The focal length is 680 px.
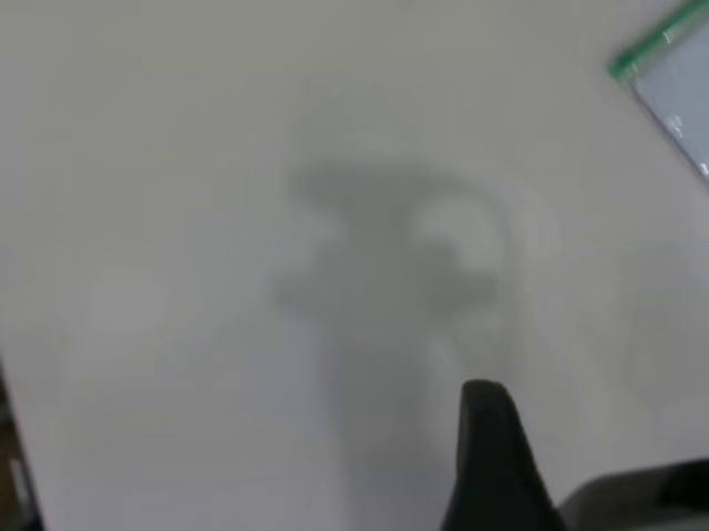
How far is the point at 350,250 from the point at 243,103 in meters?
0.138

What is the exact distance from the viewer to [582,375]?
20.24 inches

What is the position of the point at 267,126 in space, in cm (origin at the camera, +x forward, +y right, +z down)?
(51.5, -7.2, -11.2)

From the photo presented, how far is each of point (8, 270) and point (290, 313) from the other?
22.7 cm

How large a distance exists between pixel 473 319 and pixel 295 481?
0.191 m

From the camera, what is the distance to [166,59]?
0.515 m

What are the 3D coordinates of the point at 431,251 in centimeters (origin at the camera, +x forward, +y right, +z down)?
(51.5, 5.3, -1.7)

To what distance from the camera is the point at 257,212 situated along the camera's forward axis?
52.2cm

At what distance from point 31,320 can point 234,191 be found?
0.637 feet

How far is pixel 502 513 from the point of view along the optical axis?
8.4cm

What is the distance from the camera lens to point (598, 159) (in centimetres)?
49.9

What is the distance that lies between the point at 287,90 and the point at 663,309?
0.323 meters

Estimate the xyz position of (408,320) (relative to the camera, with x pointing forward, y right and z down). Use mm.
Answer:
(521, 36, 36)

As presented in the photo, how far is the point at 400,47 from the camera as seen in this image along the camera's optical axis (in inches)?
19.75

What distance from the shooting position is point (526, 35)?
1.621ft

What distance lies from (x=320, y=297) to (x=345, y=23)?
205mm

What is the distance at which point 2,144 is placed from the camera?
1.746 ft

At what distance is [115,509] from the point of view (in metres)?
0.554
